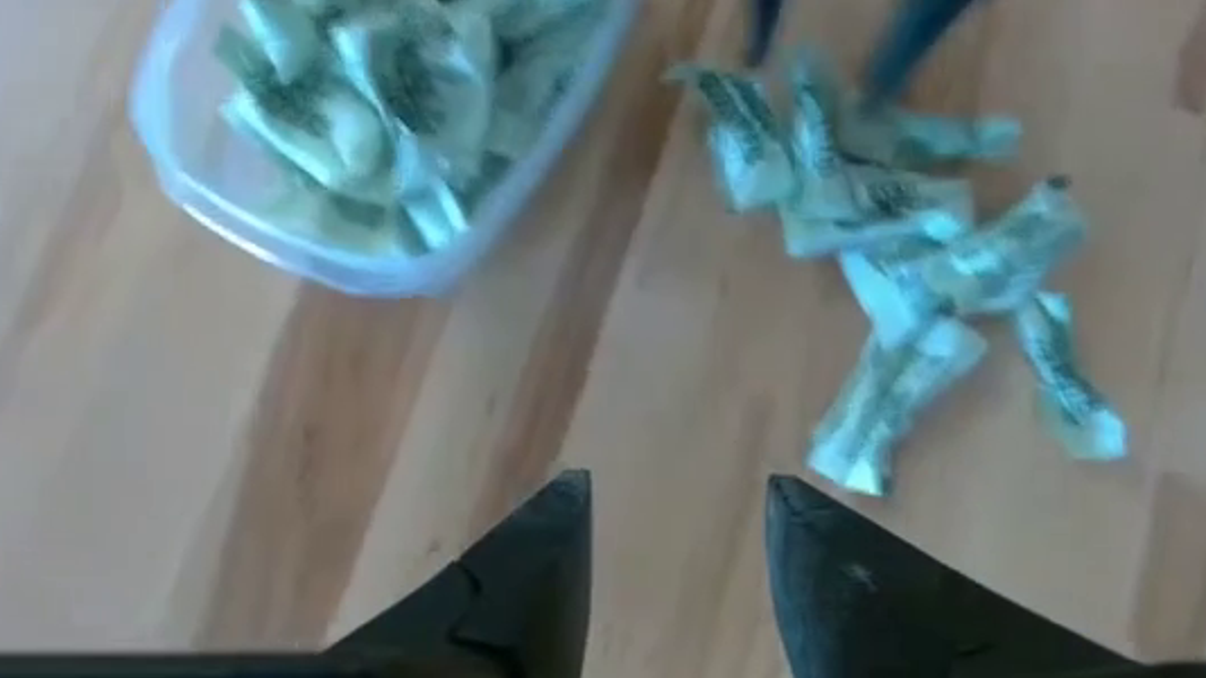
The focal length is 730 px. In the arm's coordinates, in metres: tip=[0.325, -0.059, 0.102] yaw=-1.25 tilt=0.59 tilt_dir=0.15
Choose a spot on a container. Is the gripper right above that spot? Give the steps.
Container: pixel (188, 82)
Going straight down, the gripper lands at: (618, 538)
Error right in the image ~ -0.118 m
Error up in the image ~ 0.117 m
Image right, in the arm's axes = (cos(yaw), sin(yaw)) = (cos(-1.25), sin(-1.25)) = (0.315, -0.949)
Image up, in the arm's axes = (-sin(yaw), cos(yaw)) = (0.949, 0.315)
Move = error right * image right + error up * image up = -0.118 * (0.315, -0.949) + 0.117 * (0.949, 0.315) = (0.074, 0.149) m
Target = tip + move = (0.325, -0.059) + (0.074, 0.149) = (0.399, 0.090) m
Length of the move = sqrt(0.074**2 + 0.149**2) = 0.166 m
Lined up (within 0.02 m)? 0.166 >= 0.02, so no
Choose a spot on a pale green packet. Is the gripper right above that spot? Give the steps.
Pale green packet: pixel (1080, 416)
Going straight down, the gripper lands at: (618, 538)
Error right in the image ~ 0.143 m
Error up in the image ~ 0.036 m
Image right, in the arm's axes = (cos(yaw), sin(yaw)) = (cos(-1.25), sin(-1.25)) = (0.315, -0.949)
Image up, in the arm's axes = (-sin(yaw), cos(yaw)) = (0.949, 0.315)
Move = error right * image right + error up * image up = 0.143 * (0.315, -0.949) + 0.036 * (0.949, 0.315) = (0.079, -0.124) m
Target = tip + move = (0.325, -0.059) + (0.079, -0.124) = (0.404, -0.183) m
Length of the move = sqrt(0.079**2 + (-0.124)**2) = 0.147 m
Lined up (within 0.02 m)? 0.147 >= 0.02, so no
